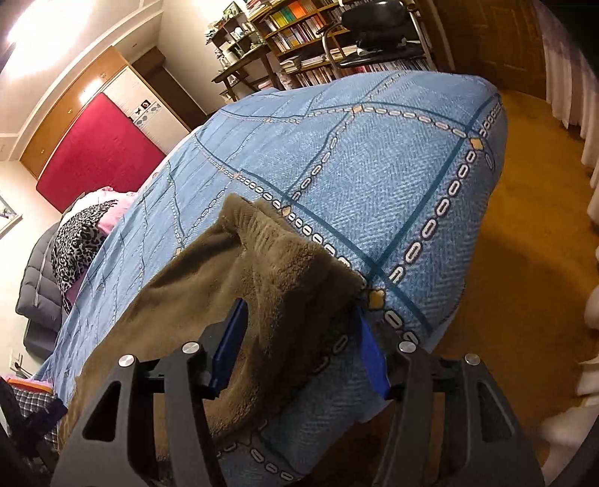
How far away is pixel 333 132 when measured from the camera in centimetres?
21.6

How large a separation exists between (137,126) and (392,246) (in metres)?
3.950

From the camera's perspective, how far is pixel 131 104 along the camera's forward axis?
2.460 meters

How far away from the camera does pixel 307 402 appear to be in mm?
97

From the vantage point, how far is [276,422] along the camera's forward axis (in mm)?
96

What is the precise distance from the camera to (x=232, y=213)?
183 mm

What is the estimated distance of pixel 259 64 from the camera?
2.335 meters

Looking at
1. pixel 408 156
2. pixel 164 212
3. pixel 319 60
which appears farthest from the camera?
pixel 319 60

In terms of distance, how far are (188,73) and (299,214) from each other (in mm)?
5455

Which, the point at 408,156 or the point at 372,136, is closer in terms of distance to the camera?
the point at 408,156

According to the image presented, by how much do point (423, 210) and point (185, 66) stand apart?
5.399 meters

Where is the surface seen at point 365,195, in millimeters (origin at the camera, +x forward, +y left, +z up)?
(153, -48, 35)

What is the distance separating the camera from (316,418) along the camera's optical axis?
9.2cm

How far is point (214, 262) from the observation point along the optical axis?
0.188 m

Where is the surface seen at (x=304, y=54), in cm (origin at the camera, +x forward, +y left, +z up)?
(177.5, -7.6, 196.3)

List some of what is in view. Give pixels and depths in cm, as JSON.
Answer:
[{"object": "ribbed hem", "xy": [262, 240], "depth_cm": 14.0}]

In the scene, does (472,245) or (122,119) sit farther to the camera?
(122,119)

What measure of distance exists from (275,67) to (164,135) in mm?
2195
